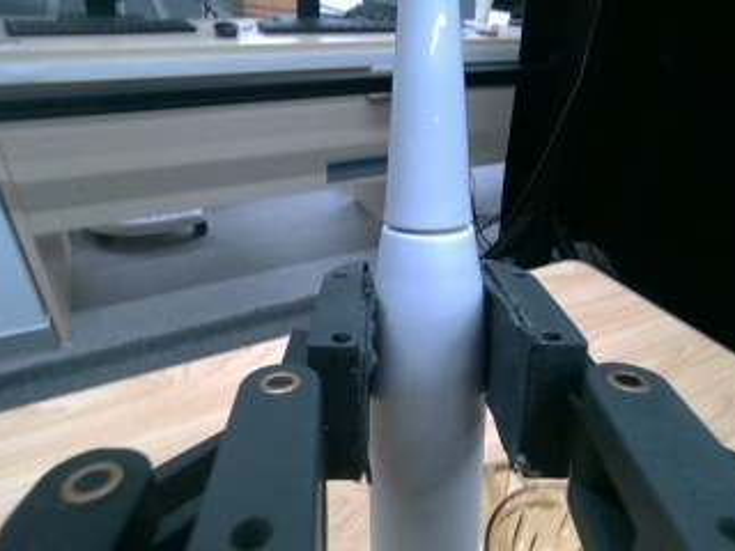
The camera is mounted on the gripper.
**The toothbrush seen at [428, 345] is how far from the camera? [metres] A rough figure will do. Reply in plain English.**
The depth of the toothbrush seen at [428, 345] is 0.09 metres.

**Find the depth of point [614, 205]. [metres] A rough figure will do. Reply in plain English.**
The camera sees point [614, 205] at a depth of 1.37 metres.

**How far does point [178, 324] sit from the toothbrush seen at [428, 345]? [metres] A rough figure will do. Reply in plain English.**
The direct distance between the toothbrush seen at [428, 345] and point [178, 324] works out to 1.40 metres.

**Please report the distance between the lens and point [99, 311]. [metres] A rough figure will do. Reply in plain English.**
In camera coordinates, point [99, 311] has a depth of 1.42 metres.

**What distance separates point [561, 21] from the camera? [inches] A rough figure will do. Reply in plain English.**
Seen from the camera, point [561, 21] lies at a depth of 47 inches.

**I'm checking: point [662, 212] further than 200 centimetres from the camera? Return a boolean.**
false

